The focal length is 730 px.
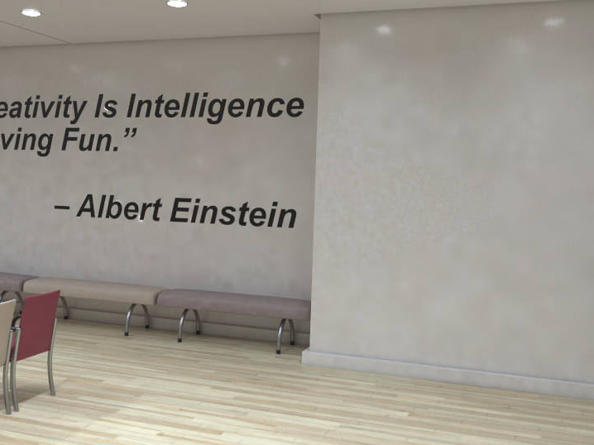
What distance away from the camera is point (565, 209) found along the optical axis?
6.70m

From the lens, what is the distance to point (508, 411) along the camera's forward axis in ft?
20.3

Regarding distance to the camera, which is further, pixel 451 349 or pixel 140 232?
pixel 140 232

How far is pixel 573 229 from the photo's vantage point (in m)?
6.69

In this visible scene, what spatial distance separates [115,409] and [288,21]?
166 inches

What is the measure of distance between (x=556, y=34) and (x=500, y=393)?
324cm

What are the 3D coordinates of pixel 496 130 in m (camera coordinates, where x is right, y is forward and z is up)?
(1.83, 6.84, 0.85)

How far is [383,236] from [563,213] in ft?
5.34

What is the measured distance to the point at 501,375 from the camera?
687 cm

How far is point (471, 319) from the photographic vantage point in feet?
22.9

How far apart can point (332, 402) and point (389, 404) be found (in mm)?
474

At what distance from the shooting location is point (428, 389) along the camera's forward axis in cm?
673

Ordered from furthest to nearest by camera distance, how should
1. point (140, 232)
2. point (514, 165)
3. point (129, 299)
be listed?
point (140, 232), point (129, 299), point (514, 165)

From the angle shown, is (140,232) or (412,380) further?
(140,232)

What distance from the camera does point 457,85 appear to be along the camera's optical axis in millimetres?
6929

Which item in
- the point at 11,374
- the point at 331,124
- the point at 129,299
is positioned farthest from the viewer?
the point at 129,299

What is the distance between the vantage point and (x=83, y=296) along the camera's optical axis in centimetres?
856

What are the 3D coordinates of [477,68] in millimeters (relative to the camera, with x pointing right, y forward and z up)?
(1665, 6870, 1427)

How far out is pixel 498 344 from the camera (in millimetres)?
6924

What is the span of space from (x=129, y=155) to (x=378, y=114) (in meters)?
3.38

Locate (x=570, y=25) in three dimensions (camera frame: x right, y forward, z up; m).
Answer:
(2.41, 6.62, 1.75)

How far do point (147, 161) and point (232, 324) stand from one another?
223 centimetres
